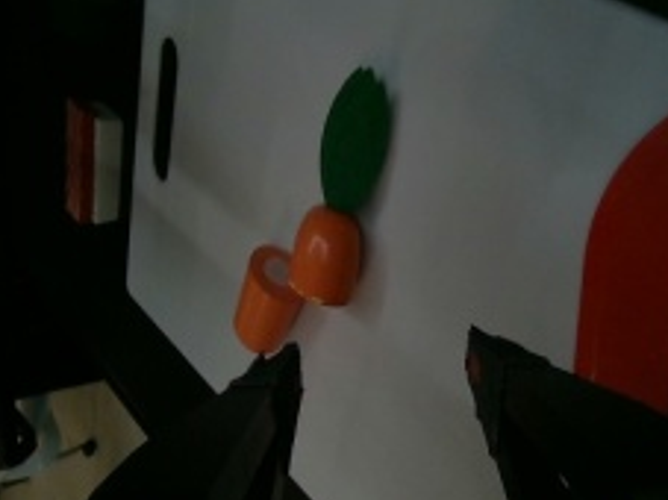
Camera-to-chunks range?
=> 24.9 centimeters
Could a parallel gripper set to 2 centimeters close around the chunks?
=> no
